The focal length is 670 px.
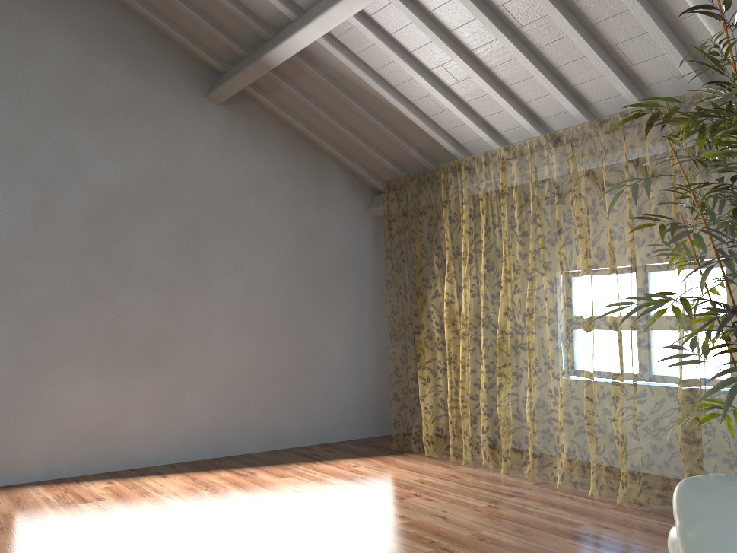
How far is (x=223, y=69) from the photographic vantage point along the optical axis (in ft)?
19.6

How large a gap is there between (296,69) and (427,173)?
11130mm

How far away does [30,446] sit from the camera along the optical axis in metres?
5.15

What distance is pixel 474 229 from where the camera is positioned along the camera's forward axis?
15827 mm

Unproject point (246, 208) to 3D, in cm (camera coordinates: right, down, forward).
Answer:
(-114, -63, 632)

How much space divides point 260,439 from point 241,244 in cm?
181

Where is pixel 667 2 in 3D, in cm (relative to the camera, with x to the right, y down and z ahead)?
(167, -153, 375)

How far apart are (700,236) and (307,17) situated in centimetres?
325

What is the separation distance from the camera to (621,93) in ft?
14.6

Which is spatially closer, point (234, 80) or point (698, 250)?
point (234, 80)

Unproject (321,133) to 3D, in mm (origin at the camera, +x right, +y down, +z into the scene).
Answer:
(-457, -1385, 6527)

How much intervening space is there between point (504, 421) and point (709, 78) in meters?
18.6

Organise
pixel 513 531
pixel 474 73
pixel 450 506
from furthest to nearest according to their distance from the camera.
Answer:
pixel 474 73 → pixel 450 506 → pixel 513 531

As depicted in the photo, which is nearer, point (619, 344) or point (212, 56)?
point (212, 56)

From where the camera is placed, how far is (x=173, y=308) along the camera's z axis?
5856mm

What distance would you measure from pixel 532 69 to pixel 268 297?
3.20 metres

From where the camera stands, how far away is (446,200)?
24.8m

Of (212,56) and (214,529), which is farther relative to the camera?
(212,56)

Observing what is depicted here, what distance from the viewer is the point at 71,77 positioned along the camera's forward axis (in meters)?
5.49

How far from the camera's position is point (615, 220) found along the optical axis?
1263 centimetres

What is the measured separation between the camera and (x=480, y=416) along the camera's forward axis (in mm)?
14641

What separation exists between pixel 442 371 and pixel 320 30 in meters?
12.3

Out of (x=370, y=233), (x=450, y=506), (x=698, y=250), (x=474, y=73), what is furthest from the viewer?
(x=698, y=250)
